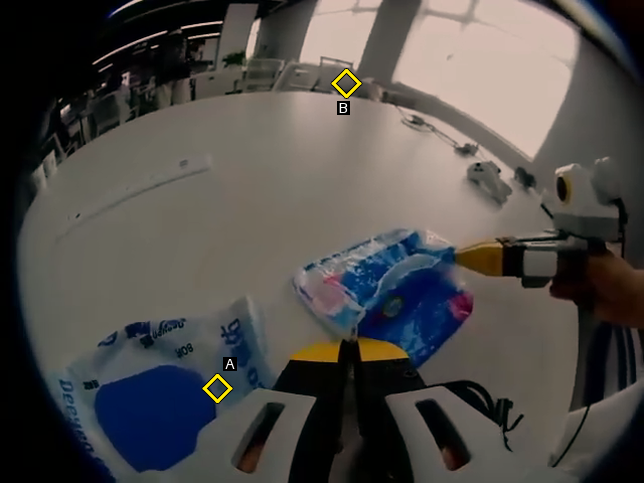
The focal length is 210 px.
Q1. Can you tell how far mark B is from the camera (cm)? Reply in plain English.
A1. Mark B is at a depth of 163.5 cm.

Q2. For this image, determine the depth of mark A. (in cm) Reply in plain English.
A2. In camera coordinates, mark A has a depth of 8.3 cm.

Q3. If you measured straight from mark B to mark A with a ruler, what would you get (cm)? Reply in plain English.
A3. Taking depth into account, mark B and mark A are 229.9 cm apart.

